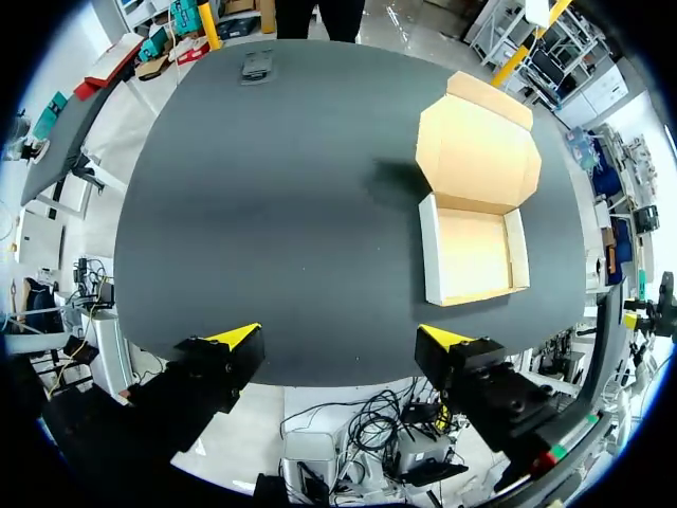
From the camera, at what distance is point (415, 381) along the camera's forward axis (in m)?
0.90

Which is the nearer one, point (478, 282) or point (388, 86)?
point (478, 282)

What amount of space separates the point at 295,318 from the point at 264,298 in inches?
1.80

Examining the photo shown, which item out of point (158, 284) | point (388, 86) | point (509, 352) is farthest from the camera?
point (388, 86)

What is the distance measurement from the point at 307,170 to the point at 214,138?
177 mm

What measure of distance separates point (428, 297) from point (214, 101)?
50.0 centimetres

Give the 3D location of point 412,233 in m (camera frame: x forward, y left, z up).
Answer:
(0.304, -0.101, 0.021)

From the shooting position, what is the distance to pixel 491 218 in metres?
0.32

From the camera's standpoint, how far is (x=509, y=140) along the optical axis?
0.24 m

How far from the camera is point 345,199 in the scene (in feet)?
0.98

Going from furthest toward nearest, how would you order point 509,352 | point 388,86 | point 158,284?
1. point 388,86
2. point 509,352
3. point 158,284

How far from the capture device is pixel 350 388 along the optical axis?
0.86 meters

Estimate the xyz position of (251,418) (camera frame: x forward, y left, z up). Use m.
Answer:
(0.857, 0.471, -0.900)

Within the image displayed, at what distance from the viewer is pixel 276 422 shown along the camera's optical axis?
86.7cm

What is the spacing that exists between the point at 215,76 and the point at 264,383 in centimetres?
58.0

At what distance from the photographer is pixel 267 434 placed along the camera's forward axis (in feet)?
2.78

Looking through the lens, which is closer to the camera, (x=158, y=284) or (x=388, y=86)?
(x=158, y=284)

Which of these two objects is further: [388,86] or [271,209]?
[388,86]

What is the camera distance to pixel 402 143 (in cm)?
32.9

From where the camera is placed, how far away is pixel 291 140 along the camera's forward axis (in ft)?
1.01

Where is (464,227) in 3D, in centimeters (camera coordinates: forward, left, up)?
(31.3, -19.6, 3.4)

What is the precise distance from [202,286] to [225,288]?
37 millimetres

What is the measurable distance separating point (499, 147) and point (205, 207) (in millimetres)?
440
